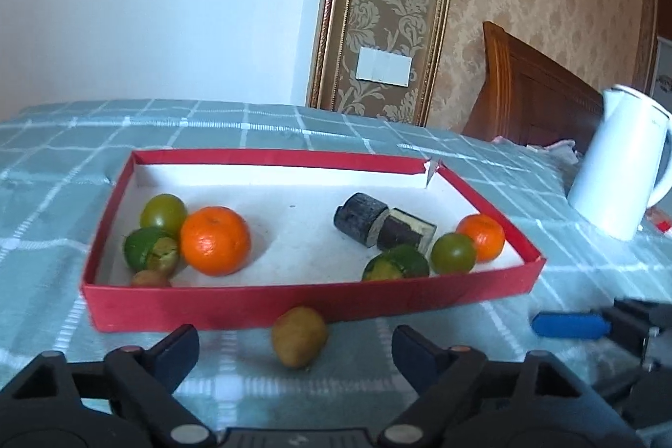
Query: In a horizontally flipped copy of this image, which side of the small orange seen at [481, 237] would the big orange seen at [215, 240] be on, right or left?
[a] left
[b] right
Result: [b] right
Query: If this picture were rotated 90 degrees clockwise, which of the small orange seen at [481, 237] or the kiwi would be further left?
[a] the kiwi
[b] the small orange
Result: [a] the kiwi
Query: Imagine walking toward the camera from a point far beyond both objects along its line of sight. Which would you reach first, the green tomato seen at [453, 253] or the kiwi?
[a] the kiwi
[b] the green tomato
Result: [b] the green tomato
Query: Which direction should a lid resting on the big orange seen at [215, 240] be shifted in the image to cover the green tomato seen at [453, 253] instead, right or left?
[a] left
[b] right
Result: [b] right
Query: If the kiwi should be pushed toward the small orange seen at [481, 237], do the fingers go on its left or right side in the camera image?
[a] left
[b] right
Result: [a] left
